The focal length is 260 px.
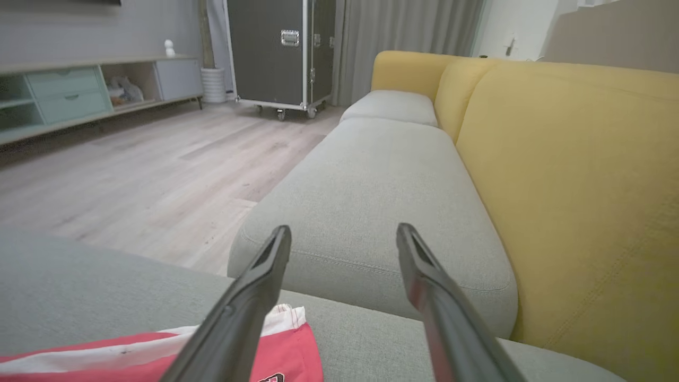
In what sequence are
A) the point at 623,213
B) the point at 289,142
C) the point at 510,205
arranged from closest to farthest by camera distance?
the point at 623,213
the point at 510,205
the point at 289,142

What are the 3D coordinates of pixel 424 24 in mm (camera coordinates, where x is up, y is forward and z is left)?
(2009, 2745, -899)

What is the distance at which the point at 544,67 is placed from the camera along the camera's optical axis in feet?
2.320

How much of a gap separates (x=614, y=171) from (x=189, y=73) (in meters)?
2.993

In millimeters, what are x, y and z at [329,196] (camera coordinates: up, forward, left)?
(36, 599, 24)

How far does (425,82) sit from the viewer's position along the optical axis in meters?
2.256

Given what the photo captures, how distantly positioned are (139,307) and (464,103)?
1442 millimetres

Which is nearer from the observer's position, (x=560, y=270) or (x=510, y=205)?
(x=560, y=270)

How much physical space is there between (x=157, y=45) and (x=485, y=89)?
9.436 feet

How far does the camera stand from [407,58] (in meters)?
2.248

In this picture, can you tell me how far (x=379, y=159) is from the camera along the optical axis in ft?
2.659

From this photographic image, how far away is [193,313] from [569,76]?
0.833 metres

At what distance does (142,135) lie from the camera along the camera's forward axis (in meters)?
1.939

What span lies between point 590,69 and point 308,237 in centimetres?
69.7

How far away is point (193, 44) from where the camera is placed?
2.758 meters

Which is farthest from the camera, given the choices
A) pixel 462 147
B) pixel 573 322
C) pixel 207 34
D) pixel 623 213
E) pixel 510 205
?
pixel 207 34

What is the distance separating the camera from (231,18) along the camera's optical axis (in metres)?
2.123

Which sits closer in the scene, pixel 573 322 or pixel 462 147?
pixel 573 322

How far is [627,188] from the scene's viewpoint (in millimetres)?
320

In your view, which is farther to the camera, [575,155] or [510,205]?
[510,205]

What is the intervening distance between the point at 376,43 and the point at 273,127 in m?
1.638

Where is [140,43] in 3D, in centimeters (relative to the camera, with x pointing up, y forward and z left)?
(149.1, 223.1, 176.7)

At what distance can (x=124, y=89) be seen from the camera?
2.061m
